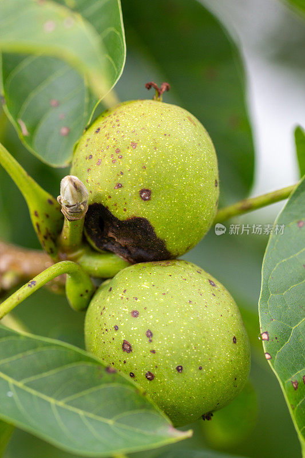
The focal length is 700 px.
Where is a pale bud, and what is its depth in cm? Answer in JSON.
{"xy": [73, 197], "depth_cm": 17.9}
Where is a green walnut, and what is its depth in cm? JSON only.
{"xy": [171, 336], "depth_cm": 18.3}
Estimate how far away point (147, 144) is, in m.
0.191
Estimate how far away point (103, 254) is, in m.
0.213
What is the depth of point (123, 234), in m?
0.201
